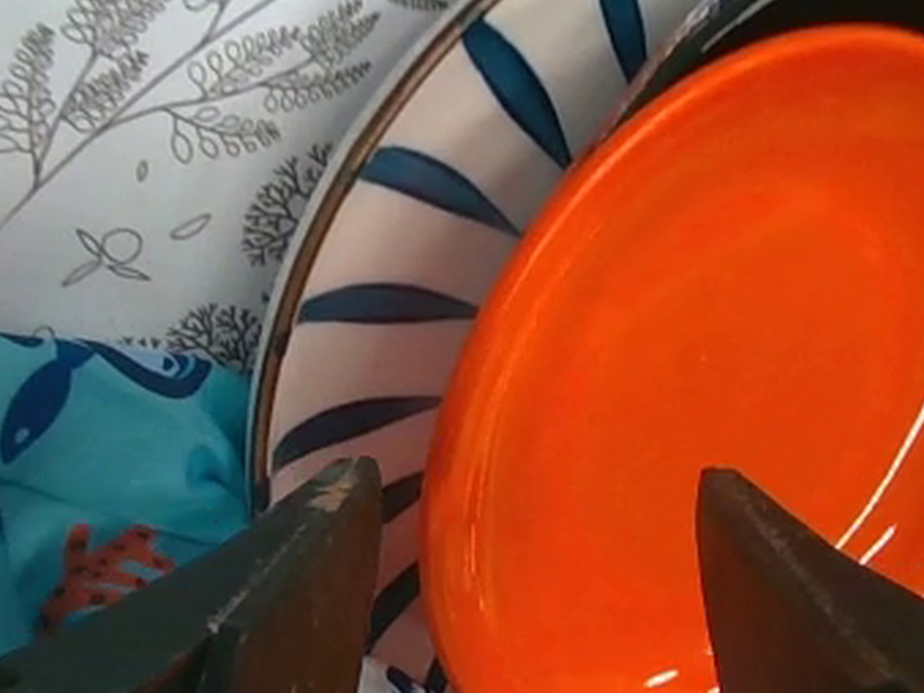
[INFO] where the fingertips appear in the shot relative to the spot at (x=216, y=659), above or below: above
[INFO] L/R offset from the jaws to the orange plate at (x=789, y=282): right: 5 cm
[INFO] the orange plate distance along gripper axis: 6 cm
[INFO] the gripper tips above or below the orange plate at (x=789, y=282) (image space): below
